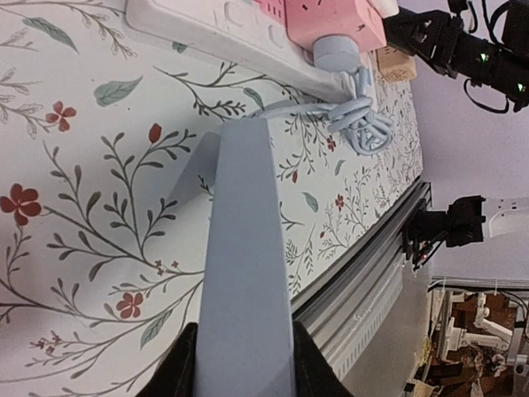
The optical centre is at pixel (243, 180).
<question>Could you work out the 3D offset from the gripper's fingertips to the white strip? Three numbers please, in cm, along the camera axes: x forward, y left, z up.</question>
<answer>6.4, 1.9, 14.4</answer>
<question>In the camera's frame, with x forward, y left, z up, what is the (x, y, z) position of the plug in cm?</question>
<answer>20.3, -7.1, 9.4</answer>
